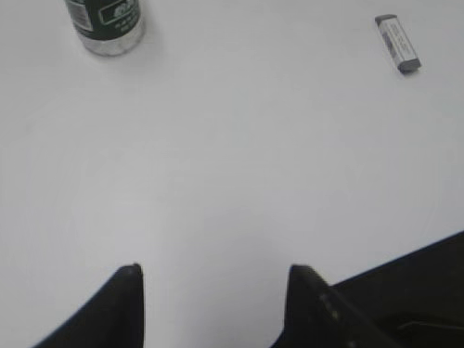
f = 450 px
Is the rectangular eraser at 394,36 to the gripper's left or to its right?
Answer: right
So how far away from us is the rectangular eraser at 394,36 in this picture? Answer in millimeters. A rough figure will do.
Answer: 400 millimetres
